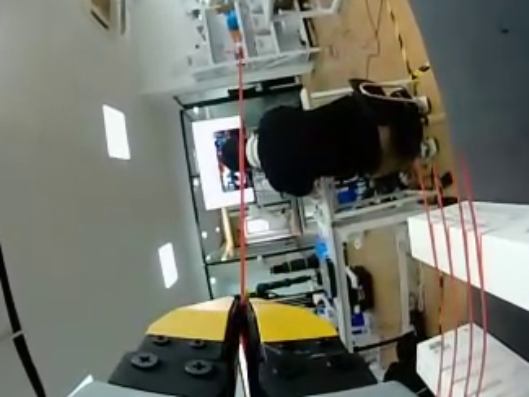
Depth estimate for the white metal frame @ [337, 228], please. 1890 mm
